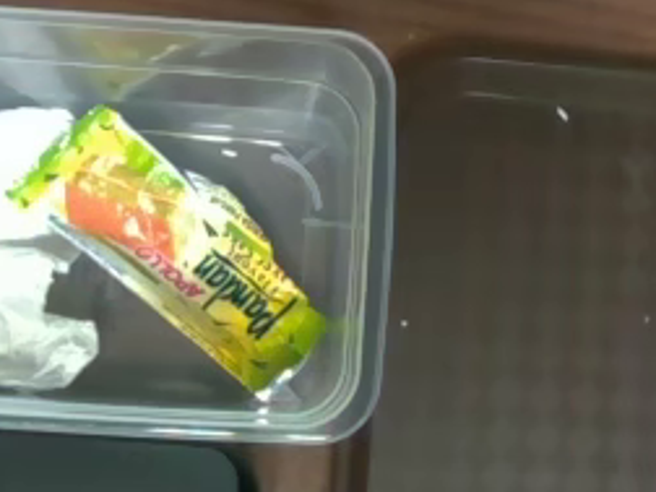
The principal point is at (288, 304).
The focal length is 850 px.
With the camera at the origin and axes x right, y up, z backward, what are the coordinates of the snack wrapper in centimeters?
[-5.1, 3.1, -34.9]

